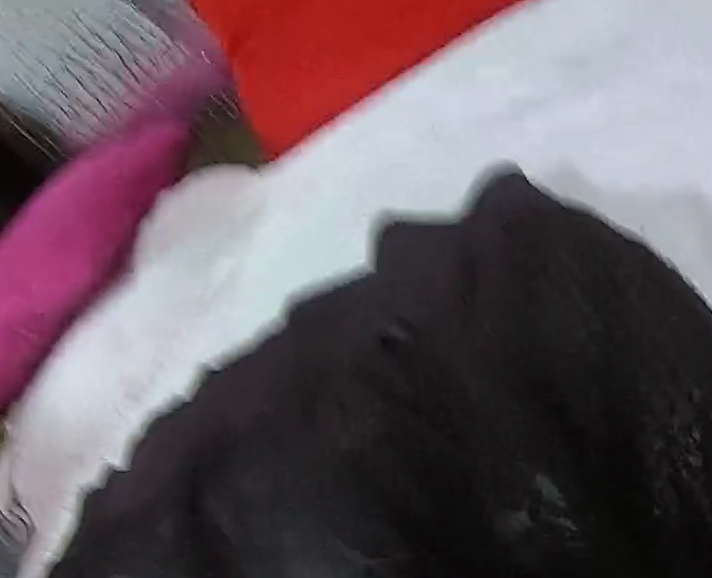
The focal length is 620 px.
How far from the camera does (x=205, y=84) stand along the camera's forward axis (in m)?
0.946

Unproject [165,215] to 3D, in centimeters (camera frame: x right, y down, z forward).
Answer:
(-21.0, -9.0, 66.0)

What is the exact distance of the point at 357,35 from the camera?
65.8 cm

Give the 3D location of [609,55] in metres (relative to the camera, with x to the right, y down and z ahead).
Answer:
(0.143, -0.156, 0.348)

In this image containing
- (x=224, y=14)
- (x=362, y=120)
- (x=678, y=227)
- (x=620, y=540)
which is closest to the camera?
(x=620, y=540)

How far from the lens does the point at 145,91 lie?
0.952 m

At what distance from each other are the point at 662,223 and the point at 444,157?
0.617 feet

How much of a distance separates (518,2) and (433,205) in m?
0.363

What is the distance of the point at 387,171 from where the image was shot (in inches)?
17.13

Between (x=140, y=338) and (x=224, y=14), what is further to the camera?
(x=224, y=14)

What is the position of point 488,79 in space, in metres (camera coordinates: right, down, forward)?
(0.087, -0.161, 0.440)

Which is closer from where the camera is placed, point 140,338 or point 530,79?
point 530,79

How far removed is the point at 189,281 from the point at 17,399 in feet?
1.128

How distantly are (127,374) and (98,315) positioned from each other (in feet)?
0.255

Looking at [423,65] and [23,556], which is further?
[23,556]

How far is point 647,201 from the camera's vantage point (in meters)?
0.231

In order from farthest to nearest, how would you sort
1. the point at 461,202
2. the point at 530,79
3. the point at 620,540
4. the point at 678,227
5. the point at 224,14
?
the point at 224,14
the point at 530,79
the point at 461,202
the point at 678,227
the point at 620,540

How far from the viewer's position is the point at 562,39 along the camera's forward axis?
0.416 m

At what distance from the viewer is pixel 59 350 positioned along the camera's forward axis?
658 mm

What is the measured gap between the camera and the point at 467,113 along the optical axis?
0.414 metres

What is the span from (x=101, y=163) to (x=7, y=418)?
1.106 feet

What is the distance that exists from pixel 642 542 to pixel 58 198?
74.2 centimetres

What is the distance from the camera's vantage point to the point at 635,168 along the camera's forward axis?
0.251 meters
